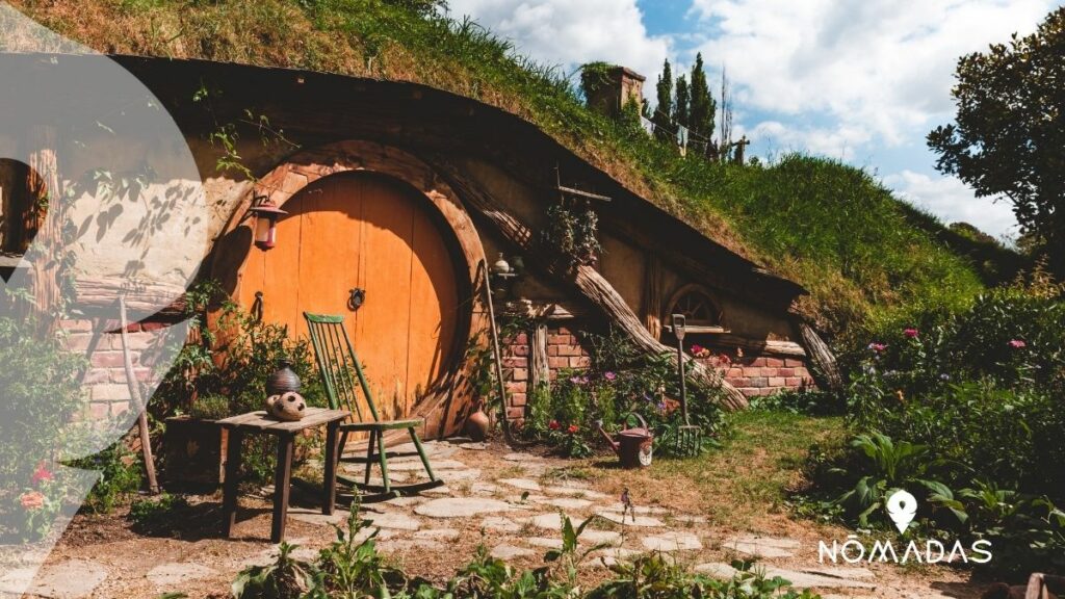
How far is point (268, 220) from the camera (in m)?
5.219
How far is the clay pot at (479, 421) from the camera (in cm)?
641.0
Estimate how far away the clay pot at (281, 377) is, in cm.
408.2
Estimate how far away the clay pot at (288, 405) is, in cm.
369.5
